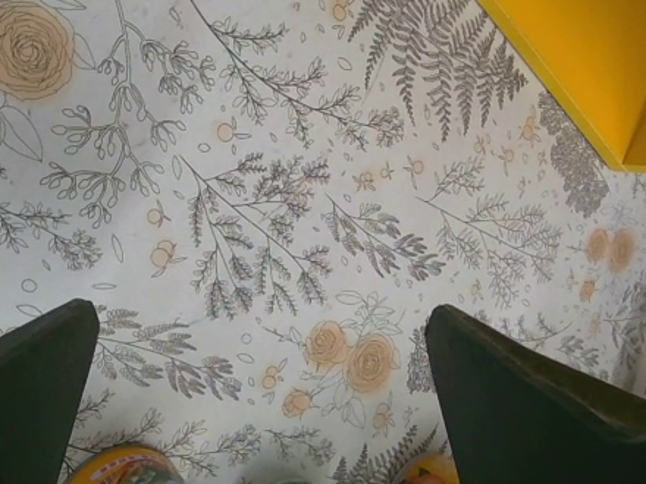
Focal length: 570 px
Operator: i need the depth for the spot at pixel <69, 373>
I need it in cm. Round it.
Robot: Roughly 13 centimetres
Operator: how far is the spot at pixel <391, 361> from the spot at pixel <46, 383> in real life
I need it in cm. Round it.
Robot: Roughly 29 centimetres
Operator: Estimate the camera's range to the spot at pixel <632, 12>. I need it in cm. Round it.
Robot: Roughly 45 centimetres
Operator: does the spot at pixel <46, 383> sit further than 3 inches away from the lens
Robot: Yes
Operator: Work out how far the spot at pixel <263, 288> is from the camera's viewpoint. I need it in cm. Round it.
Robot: Roughly 31 centimetres
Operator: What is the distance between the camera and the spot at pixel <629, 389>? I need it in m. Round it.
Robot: Roughly 0.58 metres
